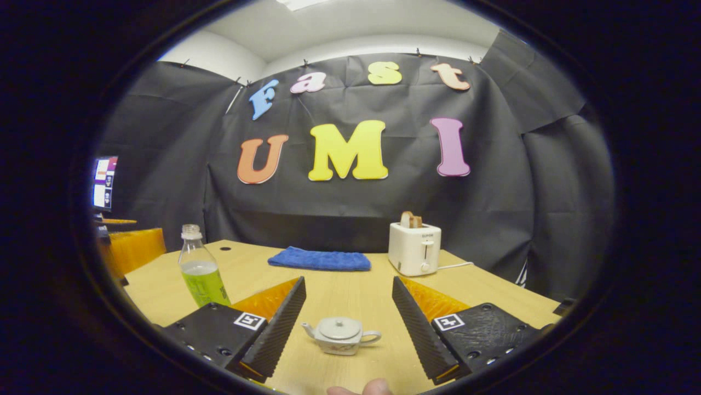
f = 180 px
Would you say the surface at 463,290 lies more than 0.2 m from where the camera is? Yep
